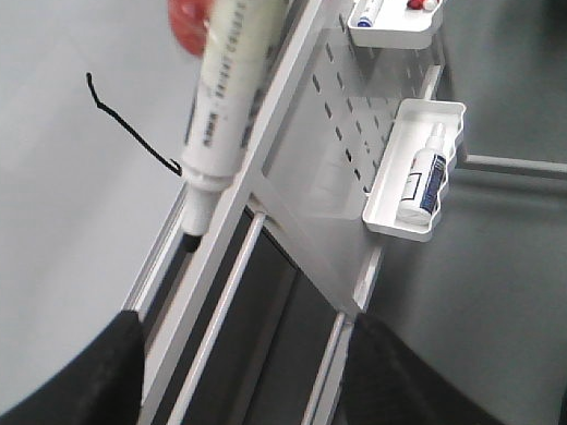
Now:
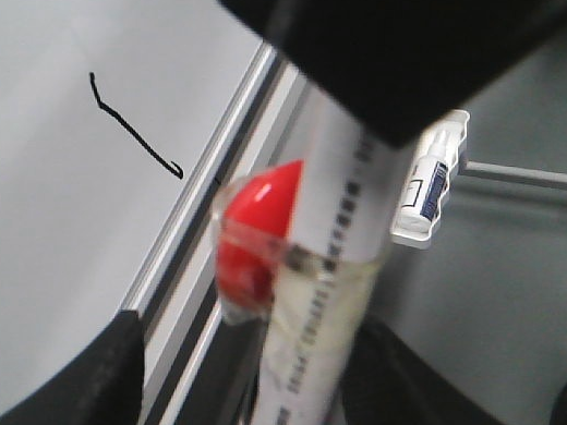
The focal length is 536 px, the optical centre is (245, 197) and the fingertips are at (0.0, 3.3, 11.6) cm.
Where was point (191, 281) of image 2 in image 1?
[190, 286]
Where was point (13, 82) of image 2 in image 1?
[14, 87]
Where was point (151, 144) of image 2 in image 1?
[150, 143]
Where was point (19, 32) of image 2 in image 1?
[18, 38]
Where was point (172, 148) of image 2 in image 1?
[171, 146]
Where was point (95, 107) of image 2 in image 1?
[93, 107]
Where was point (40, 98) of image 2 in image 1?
[41, 101]
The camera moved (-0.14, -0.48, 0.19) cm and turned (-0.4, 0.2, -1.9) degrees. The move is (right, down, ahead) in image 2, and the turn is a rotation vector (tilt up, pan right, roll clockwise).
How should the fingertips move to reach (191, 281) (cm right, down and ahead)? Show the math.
In image 1: (190, 286)
Lens distortion: small
With the camera's turn undone = (190, 286) rotated by (0.4, -0.2, 1.9) degrees = (185, 280)
Parallax in x = 185 - 191 = -6 px, too small to triangulate
Depth by eye ≈ 37.8 cm
Right of the camera = (x - centre x) · depth / focal length = (191 - 245) · 37.8 / 536 = -3.8 cm
Down from the camera = (y - centre y) · depth / focal length = (281 - 197) · 37.8 / 536 = 5.9 cm
Offset = (right, down, depth) - fingertips = (-3.8, 5.9, 37.8) - (0.0, 3.3, 11.6) = (-3.8, 2.6, 26.2) cm
Between the fingers? no
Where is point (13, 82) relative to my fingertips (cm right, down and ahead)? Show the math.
In image 1: (14, 87)
Lens distortion: small
With the camera's turn undone = (14, 87) rotated by (0.4, -0.2, 1.9) degrees = (15, 75)
Parallax in y = 75 - 82 = -7 px, too small to triangulate
Depth by eye ≈ 24.1 cm
Right of the camera = (x - centre x) · depth / focal length = (13 - 245) · 24.1 / 536 = -10.4 cm
Down from the camera = (y - centre y) · depth / focal length = (82 - 197) · 24.1 / 536 = -5.2 cm
Offset = (right, down, depth) - fingertips = (-10.4, -5.2, 24.1) - (0.0, 3.3, 11.6) = (-10.4, -8.5, 12.5) cm
Between the fingers? no
